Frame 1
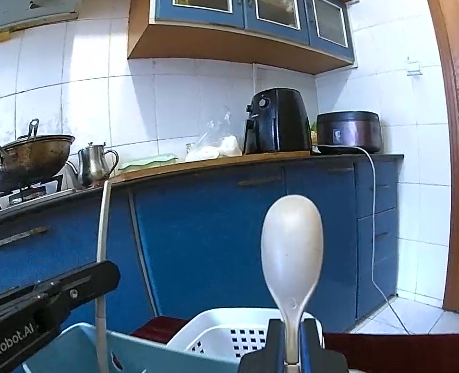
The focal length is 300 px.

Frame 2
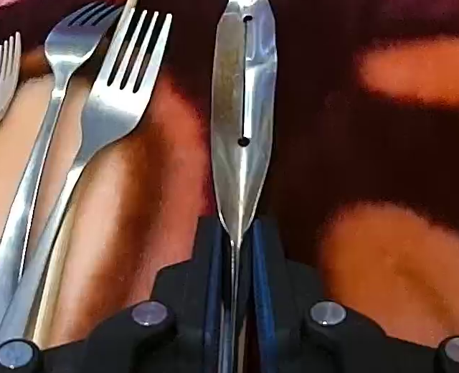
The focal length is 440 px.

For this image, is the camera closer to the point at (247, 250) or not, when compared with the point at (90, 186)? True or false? true
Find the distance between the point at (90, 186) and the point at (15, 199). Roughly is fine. about 32 mm
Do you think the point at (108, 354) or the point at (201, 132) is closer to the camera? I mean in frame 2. the point at (108, 354)
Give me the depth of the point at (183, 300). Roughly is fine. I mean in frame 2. about 89 mm
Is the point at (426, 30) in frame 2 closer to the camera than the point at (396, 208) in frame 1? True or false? true
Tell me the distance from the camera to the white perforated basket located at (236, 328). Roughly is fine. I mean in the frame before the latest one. about 268 mm
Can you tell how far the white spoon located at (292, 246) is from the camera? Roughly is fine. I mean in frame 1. about 133 mm
